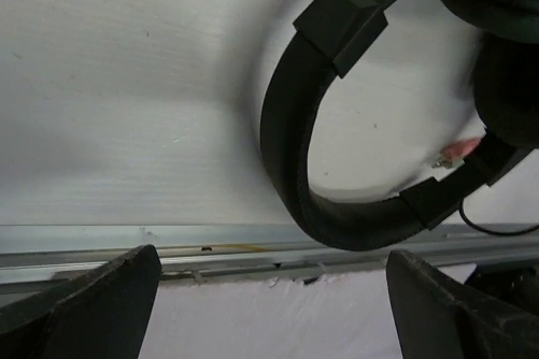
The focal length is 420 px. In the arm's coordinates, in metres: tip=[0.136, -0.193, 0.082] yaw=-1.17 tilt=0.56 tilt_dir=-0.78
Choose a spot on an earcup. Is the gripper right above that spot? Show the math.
Earcup: pixel (502, 10)
Spot straight below the gripper: (199, 159)
Gap right in the image ≈ 0.105 m
Gap up in the image ≈ 0.065 m
Image right, in the arm's axes = (cos(yaw), sin(yaw)) = (cos(-1.17), sin(-1.17)) = (0.390, -0.921)
Image up, in the arm's axes = (-sin(yaw), cos(yaw)) = (0.921, 0.390)
Move = gap right · image right + gap up · image up = 0.105 · (0.390, -0.921) + 0.065 · (0.921, 0.390) = (0.101, -0.071) m
Target = tip + move = (0.136, -0.193) + (0.101, -0.071) = (0.237, -0.264) m
Length of the move = √(0.101² + (-0.071)²) = 0.123 m
Lined up (within 0.02 m)? 0.123 ≥ 0.02, so no
